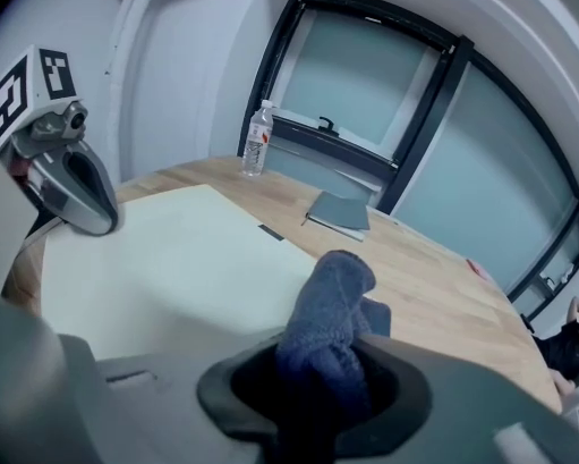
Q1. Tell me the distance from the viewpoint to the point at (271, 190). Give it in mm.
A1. 490

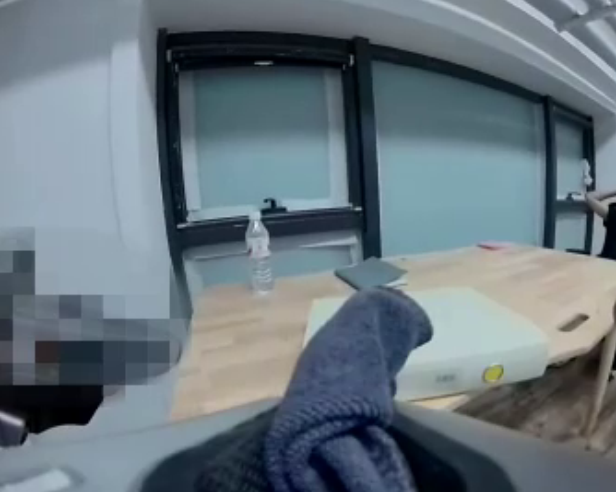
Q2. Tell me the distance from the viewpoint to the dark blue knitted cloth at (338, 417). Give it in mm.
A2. 66

